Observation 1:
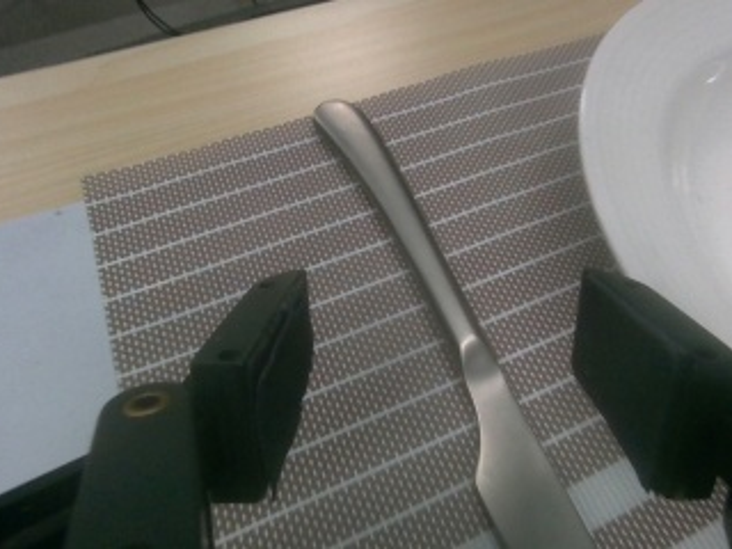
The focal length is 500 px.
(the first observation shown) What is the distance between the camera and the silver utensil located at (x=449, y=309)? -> The silver utensil located at (x=449, y=309) sits about 14.9 cm away.
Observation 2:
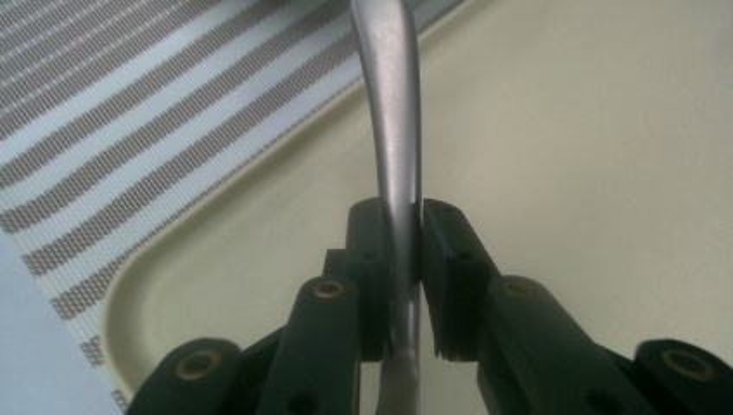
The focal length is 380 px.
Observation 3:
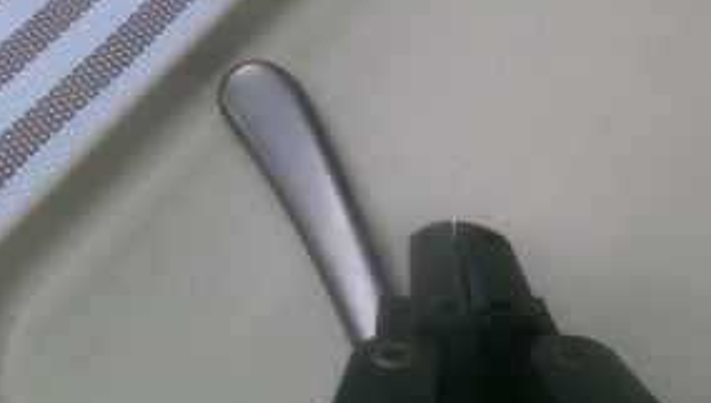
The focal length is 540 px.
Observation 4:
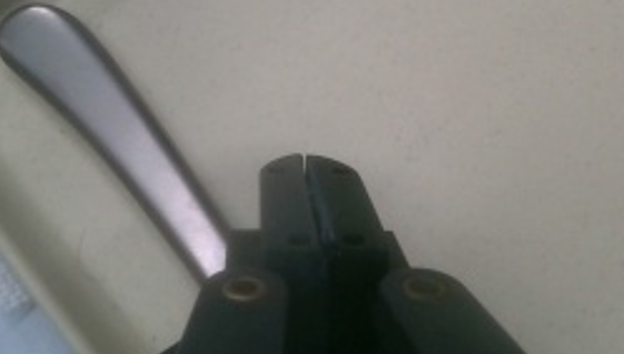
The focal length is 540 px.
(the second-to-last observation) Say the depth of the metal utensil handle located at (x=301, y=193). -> Its depth is about 11.8 cm.
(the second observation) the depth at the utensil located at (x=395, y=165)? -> I'd say 9.1 cm.
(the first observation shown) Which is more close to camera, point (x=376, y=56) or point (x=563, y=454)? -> Closer: point (x=563, y=454)
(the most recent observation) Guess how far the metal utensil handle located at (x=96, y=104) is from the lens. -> Close to 11.2 cm.
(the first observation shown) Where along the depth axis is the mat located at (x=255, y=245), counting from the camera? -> I'd estimate 16.1 cm.
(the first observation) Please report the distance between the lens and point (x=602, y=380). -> Depth: 8.7 cm.
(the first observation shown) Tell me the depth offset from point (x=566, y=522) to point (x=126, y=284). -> It's 3.2 cm deeper.
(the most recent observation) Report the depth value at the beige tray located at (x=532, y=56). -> Maybe 12.7 cm.
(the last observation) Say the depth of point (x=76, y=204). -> Around 11.0 cm.
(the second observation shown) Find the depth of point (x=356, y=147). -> Somewhere near 16.9 cm.
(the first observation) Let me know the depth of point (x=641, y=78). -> Looks like 15.5 cm.
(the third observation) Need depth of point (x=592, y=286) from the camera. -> Close to 10.6 cm.
